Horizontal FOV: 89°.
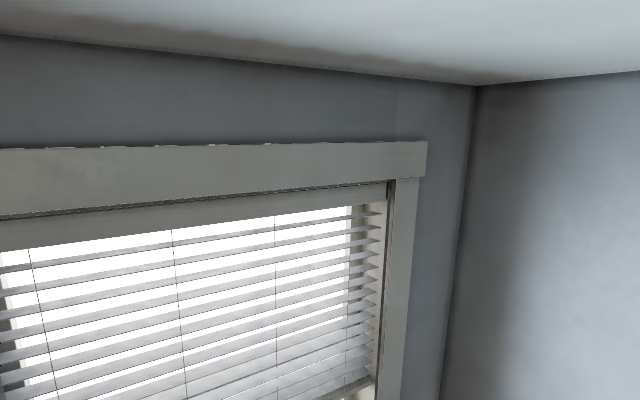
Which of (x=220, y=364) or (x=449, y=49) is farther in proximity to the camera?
(x=220, y=364)

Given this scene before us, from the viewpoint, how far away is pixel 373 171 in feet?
3.02

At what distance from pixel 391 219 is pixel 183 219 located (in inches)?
23.75

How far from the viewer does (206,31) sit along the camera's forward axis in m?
0.48

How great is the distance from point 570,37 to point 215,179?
66.9cm

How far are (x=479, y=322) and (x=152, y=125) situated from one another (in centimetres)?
121.4

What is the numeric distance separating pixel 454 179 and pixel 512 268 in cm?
34.3

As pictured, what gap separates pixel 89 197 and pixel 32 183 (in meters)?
0.08

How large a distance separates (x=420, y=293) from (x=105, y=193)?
1.02 m

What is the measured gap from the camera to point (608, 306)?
844 millimetres

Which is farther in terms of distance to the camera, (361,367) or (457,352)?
(457,352)

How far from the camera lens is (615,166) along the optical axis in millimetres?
803

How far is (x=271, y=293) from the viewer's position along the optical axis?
89.0cm

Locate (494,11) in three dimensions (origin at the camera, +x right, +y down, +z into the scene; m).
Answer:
(0.202, -0.218, 0.377)

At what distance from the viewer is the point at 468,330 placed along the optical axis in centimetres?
122.7

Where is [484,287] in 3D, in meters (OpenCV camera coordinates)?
(0.582, 0.310, 1.150)

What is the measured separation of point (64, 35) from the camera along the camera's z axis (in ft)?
1.71

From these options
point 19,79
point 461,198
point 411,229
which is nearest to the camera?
point 19,79

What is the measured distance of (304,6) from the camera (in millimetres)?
371

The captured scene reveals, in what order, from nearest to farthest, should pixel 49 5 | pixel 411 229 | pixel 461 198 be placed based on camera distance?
1. pixel 49 5
2. pixel 411 229
3. pixel 461 198

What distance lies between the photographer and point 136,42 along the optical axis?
0.56m

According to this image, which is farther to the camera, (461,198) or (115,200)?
(461,198)

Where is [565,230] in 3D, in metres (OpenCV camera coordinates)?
(0.689, 0.086, 0.912)
